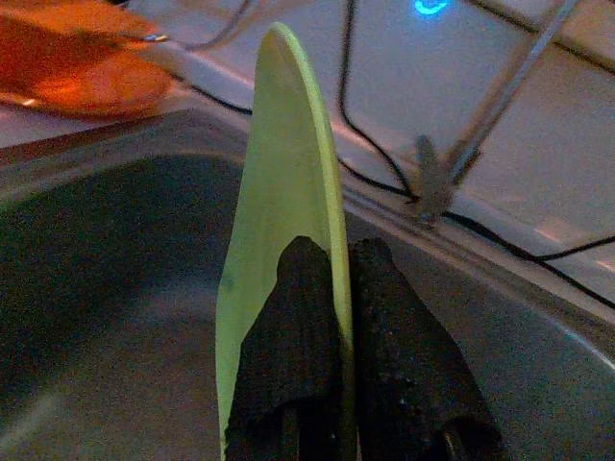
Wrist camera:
Query: Camera-wise, the point at [557, 396] or the point at [540, 197], which is closer?
Result: The point at [557, 396] is nearer.
Query: Camera-wise, the point at [532, 382] or the point at [257, 382], which is closer?
Result: The point at [257, 382] is nearer.
Query: Camera-wise, the point at [543, 48] or the point at [573, 247], which is closer?
Result: The point at [543, 48] is nearer.
Query: Does the point at [144, 152] fall at a range of less than 170 millimetres from the camera?
Result: nope
